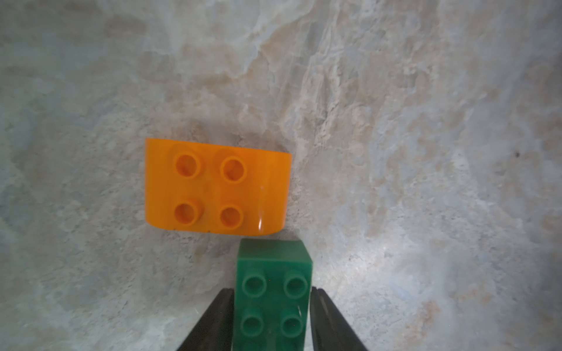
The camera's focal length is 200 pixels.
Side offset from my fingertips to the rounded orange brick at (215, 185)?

Looks like 2.1 cm left.

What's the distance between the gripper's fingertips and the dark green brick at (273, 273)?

My estimate: 2.6 cm.

